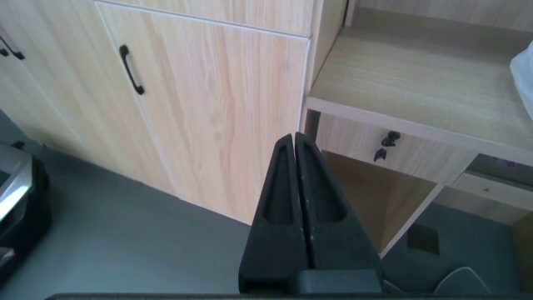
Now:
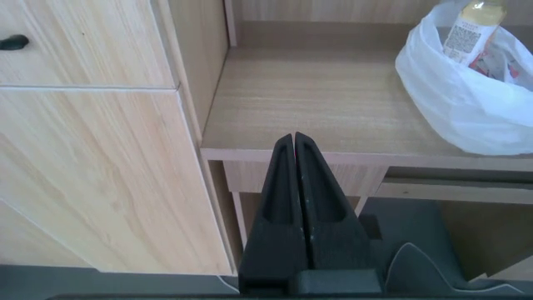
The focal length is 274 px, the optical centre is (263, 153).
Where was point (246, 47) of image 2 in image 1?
[359, 29]
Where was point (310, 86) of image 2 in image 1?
[413, 70]
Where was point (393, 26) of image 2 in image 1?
[517, 32]
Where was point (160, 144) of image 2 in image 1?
[276, 86]
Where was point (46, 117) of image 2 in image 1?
[202, 45]
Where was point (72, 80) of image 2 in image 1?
[234, 18]
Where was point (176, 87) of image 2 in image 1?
[309, 37]
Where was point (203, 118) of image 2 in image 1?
[315, 74]
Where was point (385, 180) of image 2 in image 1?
[467, 171]
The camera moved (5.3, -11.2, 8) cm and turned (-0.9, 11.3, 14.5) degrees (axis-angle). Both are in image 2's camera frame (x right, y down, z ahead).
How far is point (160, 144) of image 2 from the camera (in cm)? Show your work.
In image 1: (276, 86)
Lens distortion: small
Corrected for the turn = (276, 86) rotated by (0.9, -11.3, -14.5) degrees = (204, 86)
Disparity in y = 86 − 144 = -58 px
Pixels from centre = 86 − 153 = -67 px
Depth = (focal length × move down − pixels from centre × move ahead) ÷ disparity = (274 × (-11.2) − (-67) × 8) ÷ (-58) = (-3068.8 − (-536)) ÷ (-58) = -2532.8 ÷ (-58) = 43.7 cm
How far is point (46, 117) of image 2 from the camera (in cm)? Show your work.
In image 1: (202, 45)
Lens distortion: small
Corrected for the turn = (202, 45) rotated by (0.9, -11.3, -14.5) degrees = (113, 59)
Disparity in x = 113 − 46 = 67 px
Pixels from centre = 113 − 263 = -150 px
Depth = (focal length × move right − pixels from centre × move ahead) ÷ disparity = (274 × 5.3 − (-150) × 8) ÷ 67 = (1452.2 − (-1200)) ÷ 67 = 2652.2 ÷ 67 = 39.6 cm
